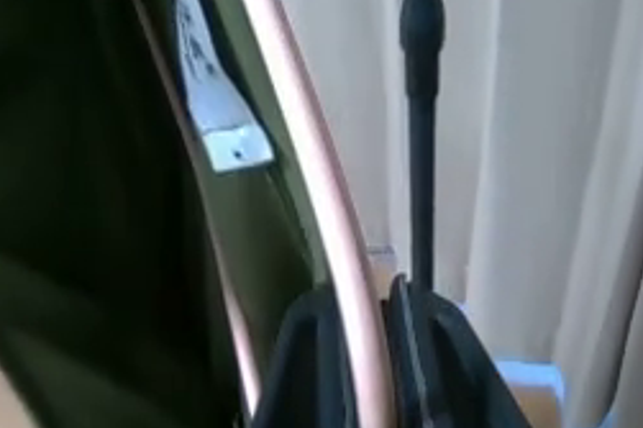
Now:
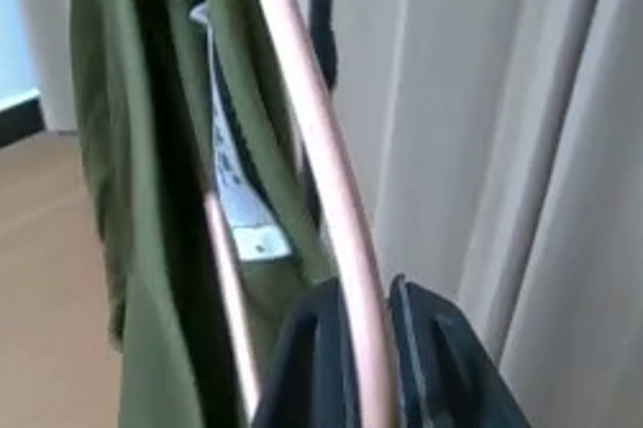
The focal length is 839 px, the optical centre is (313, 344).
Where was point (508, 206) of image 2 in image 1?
[633, 151]
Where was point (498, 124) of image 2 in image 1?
[617, 62]
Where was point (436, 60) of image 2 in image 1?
out of view
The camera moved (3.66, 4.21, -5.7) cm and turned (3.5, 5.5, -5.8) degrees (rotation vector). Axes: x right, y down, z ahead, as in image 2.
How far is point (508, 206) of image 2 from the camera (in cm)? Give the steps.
Match in image 1: (633, 151)
Lens distortion: small
With the camera's turn undone = (633, 151) rotated by (-3.5, -5.5, 5.8) degrees = (555, 237)
Shift in x = 555 - 508 = 47 px
Pixels from centre = 555 - 313 = 242 px
Depth = (focal length × move right - pixels from centre × move ahead) / shift = (839 × 3.66 - 242 × (-5.7)) / 47 = (3070.74 - (-1379.4)) / 47 = 4450.14 / 47 = 94.7 cm
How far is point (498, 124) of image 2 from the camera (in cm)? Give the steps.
Match in image 1: (617, 62)
Lens distortion: small
With the camera's turn undone = (617, 62) rotated by (-3.5, -5.5, 5.8) degrees = (547, 152)
Shift in x = 547 - 498 = 49 px
Pixels from centre = 547 - 313 = 234 px
Depth = (focal length × move right - pixels from centre × move ahead) / shift = (839 × 3.66 - 234 × (-5.7)) / 49 = (3070.74 - (-1333.8)) / 49 = 4404.54 / 49 = 89.9 cm
